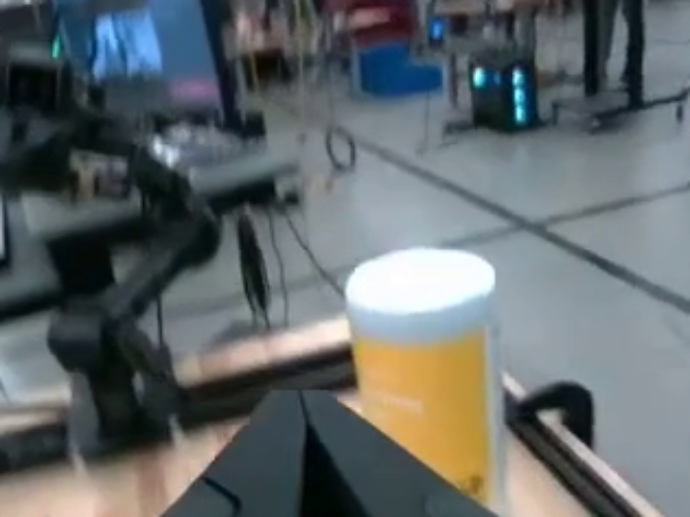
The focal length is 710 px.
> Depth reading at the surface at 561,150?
15.8 feet
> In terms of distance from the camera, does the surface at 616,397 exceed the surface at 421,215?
no
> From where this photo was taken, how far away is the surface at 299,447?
0.3 feet
